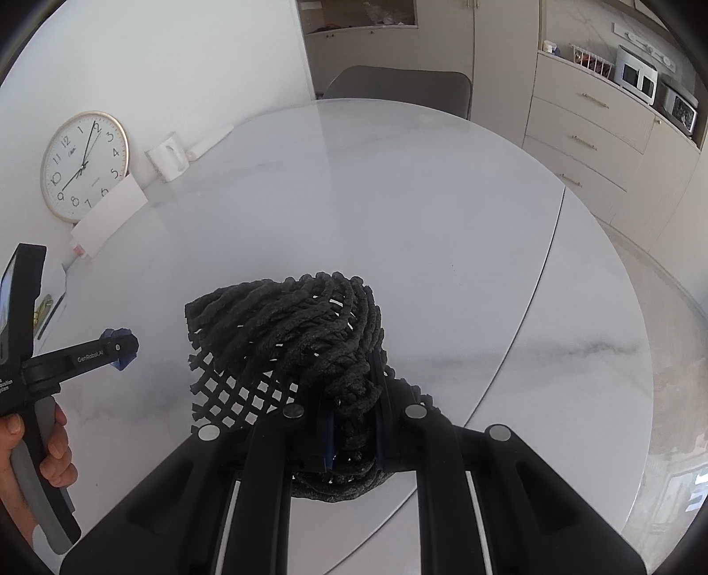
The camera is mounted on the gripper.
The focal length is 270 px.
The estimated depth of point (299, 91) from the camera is 0.71 metres.
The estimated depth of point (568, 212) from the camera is 0.29 metres.
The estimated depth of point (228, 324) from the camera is 0.10 metres.
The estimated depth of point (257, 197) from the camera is 0.37 metres.
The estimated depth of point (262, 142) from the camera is 0.50 metres.
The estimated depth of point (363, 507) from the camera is 0.15 metres.
